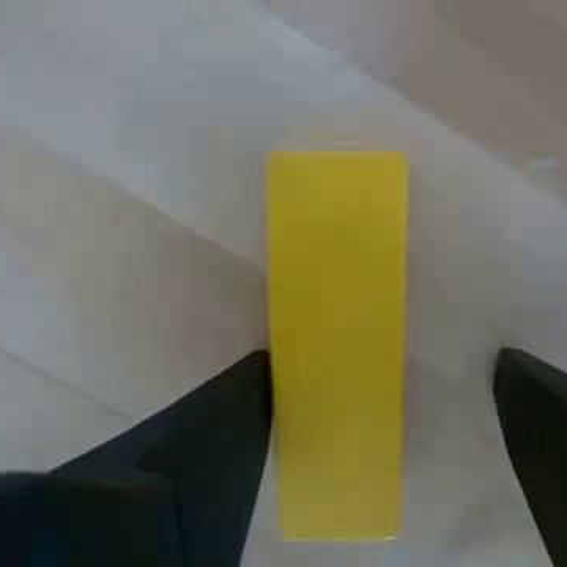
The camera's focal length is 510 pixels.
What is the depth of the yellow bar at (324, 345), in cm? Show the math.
True size: about 2.3 cm
Edge pixels: (270, 345), (403, 345)
Size in the image = 403 - 270 = 133 px
Distance = focal length * true size / size in the image = 510 * 2.3 / 133 = 8.8 cm
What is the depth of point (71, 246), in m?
0.10
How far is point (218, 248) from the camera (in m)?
0.10
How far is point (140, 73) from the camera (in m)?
0.09
